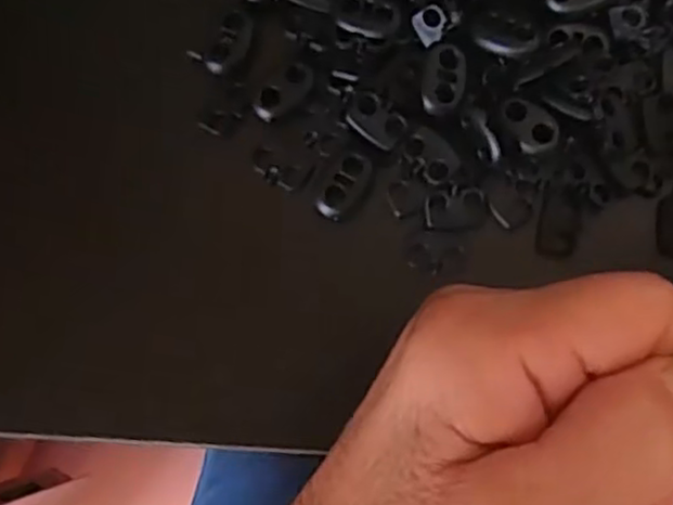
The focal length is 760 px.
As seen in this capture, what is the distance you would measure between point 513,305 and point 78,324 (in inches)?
17.34

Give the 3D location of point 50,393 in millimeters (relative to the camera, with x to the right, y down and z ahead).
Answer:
(-194, 96, 527)

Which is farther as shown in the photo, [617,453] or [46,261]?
[46,261]

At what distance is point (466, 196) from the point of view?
0.727ft

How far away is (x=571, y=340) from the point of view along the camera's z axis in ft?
0.48

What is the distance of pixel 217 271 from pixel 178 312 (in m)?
0.04

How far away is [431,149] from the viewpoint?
22.2cm

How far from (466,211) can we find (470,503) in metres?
0.10

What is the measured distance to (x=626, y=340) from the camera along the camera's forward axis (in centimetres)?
14.6

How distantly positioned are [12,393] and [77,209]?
0.13m

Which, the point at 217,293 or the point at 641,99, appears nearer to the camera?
the point at 641,99

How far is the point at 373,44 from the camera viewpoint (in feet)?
0.74

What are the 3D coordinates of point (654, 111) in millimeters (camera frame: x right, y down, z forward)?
(94, -42, 221)

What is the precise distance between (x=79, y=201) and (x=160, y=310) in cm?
10.8

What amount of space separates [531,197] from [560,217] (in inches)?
0.40

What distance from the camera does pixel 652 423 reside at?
0.14 m

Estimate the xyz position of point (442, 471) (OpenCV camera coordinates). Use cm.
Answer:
(2.0, 4.1, 14.2)

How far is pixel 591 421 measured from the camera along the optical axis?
138 mm

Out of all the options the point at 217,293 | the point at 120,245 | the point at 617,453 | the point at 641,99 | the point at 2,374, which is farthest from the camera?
the point at 217,293

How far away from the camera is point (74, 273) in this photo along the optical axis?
1.721 ft

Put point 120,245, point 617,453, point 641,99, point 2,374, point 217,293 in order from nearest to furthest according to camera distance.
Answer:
point 617,453 < point 641,99 < point 2,374 < point 120,245 < point 217,293

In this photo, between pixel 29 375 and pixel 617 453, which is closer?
pixel 617 453

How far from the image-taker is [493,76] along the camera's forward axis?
22.6 centimetres
